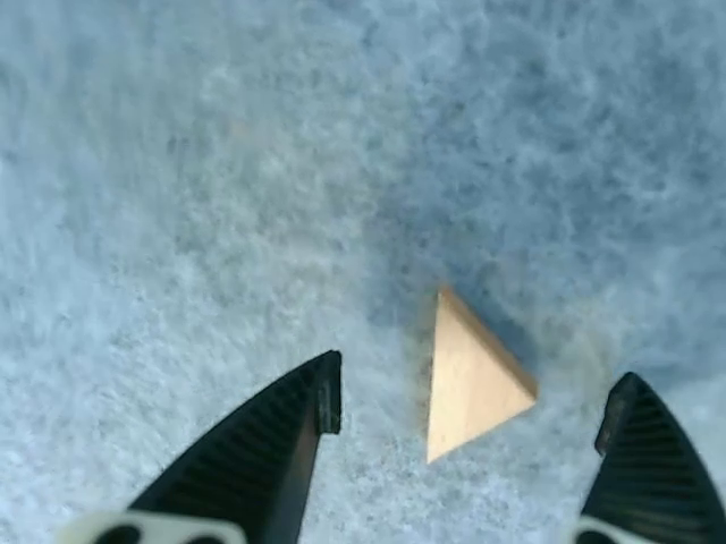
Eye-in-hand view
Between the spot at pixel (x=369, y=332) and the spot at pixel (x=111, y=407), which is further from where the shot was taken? The spot at pixel (x=111, y=407)
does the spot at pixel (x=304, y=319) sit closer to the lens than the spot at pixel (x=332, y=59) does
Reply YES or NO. NO
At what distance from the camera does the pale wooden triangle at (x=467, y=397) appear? About 12.6 cm
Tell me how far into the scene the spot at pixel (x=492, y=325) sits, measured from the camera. About 12.6 cm
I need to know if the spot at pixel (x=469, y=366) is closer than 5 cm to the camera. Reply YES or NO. NO
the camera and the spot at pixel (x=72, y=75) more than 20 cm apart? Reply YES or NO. NO
